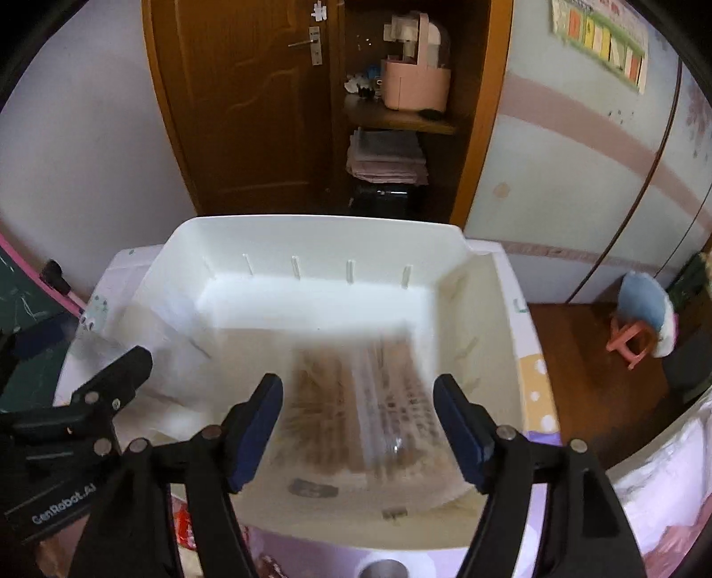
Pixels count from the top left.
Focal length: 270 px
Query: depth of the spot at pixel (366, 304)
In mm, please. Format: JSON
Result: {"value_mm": 284}
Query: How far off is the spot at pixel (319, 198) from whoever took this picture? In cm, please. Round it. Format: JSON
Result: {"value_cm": 136}
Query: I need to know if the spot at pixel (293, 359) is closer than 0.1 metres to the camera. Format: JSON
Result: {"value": false}
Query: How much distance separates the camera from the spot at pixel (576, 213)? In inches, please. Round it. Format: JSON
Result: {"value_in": 26}
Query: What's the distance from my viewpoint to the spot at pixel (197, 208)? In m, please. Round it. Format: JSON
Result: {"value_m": 1.35}
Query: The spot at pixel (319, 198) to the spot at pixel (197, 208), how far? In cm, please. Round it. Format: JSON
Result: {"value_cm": 75}
